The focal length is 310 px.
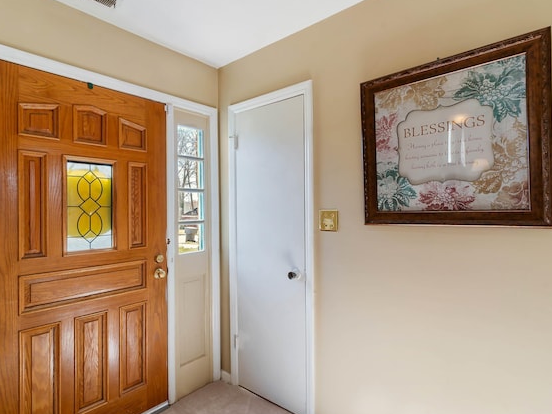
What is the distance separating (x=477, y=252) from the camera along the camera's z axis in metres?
1.36

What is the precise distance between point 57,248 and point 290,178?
4.43 ft

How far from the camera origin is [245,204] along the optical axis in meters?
2.29

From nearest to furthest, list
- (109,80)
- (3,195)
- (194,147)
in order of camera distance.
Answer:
1. (3,195)
2. (109,80)
3. (194,147)

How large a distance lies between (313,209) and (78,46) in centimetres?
160

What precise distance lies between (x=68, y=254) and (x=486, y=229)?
2.06 metres

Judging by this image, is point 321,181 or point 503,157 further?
point 321,181

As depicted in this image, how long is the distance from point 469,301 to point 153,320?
5.96 ft

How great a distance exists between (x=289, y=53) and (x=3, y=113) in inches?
61.8

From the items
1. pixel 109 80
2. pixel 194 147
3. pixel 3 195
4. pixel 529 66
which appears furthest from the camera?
pixel 194 147

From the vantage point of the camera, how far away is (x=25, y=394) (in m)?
1.55

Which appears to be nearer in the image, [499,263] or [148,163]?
[499,263]

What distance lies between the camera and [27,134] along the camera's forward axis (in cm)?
155

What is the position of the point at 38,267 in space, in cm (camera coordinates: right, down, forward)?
(-120, 31, 159)

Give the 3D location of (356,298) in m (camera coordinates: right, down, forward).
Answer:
(0.45, 0.51, 1.73)

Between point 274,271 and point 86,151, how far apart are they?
134cm

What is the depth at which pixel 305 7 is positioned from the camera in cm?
174

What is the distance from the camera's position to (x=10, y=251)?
4.93ft

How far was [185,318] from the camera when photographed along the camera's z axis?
2259 millimetres

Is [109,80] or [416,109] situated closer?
[416,109]

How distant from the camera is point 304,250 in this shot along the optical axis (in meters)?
1.95

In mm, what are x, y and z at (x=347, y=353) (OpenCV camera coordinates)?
(405, 830, 1774)

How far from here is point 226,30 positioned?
195 cm
